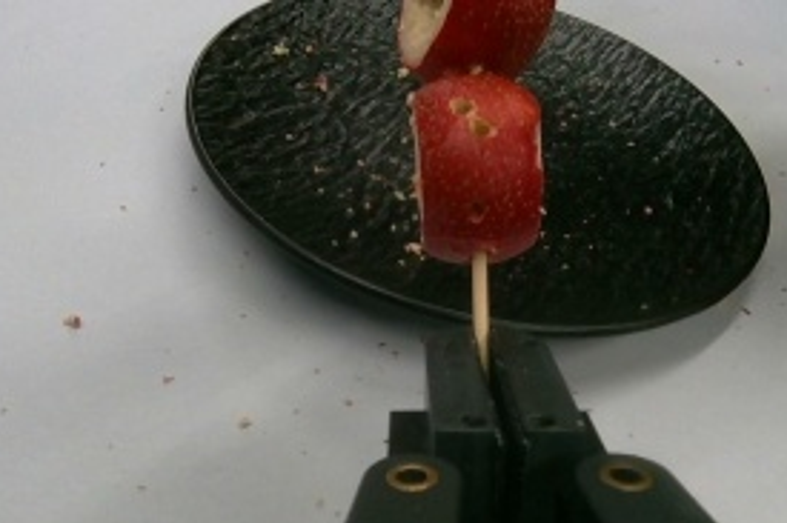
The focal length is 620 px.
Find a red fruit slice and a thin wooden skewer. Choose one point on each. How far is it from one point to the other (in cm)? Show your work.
Red fruit slice: pixel (476, 112), depth ≈ 9.2 cm
Thin wooden skewer: pixel (479, 290), depth ≈ 10.5 cm
Difference across the image ≈ 2.5 cm
Depth difference = 10.5 - 9.2 = 1.3 cm
Total distance = √(difference across the image² + depth difference²) = √(2.5² + 1.3²) = 2.8 cm
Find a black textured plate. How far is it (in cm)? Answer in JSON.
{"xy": [648, 247], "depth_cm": 20.7}
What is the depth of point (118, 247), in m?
0.19
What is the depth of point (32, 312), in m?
0.17
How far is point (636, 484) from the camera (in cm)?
7.0
